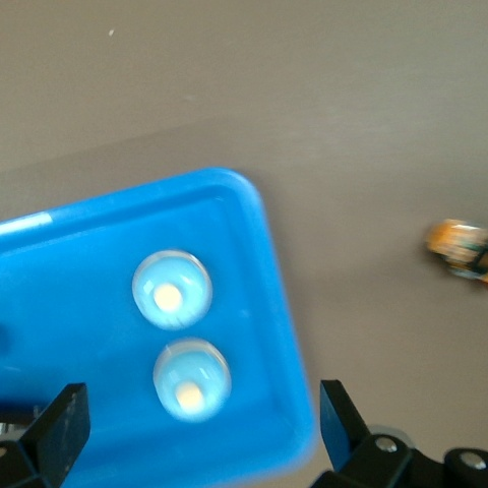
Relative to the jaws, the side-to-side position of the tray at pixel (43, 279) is fifteen centimetres to the left.
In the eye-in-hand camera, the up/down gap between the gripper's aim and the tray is one centimetre up.
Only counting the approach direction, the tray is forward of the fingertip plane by seventeen centimetres.
